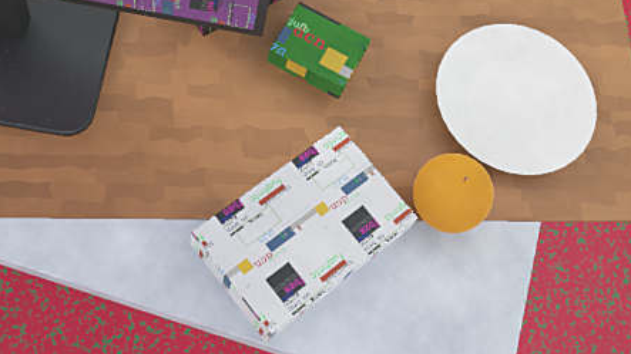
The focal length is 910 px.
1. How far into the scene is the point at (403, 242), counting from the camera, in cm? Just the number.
89.3
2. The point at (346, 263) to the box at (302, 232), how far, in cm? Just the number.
4.9
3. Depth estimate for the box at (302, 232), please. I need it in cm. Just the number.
83.5
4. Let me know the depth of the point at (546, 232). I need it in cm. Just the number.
168.5
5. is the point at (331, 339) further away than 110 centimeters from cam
no
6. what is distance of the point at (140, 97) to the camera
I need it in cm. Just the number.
90.0
